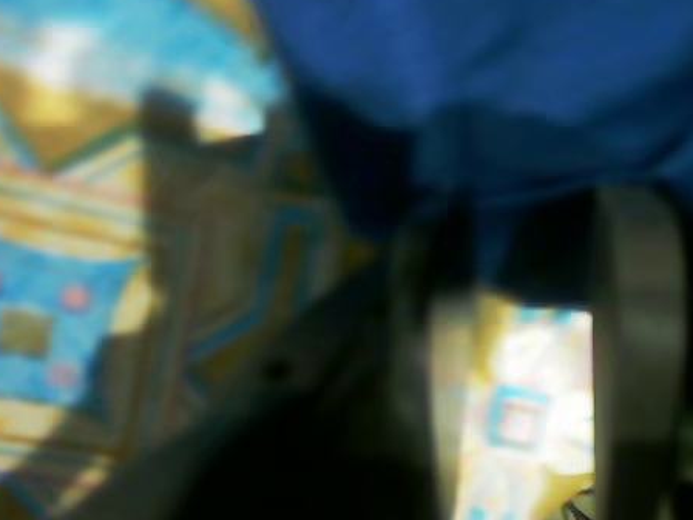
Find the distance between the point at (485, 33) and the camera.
Its depth is about 137 mm.
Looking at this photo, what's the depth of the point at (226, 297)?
I'd say 153 mm.
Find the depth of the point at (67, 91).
Around 143 mm.
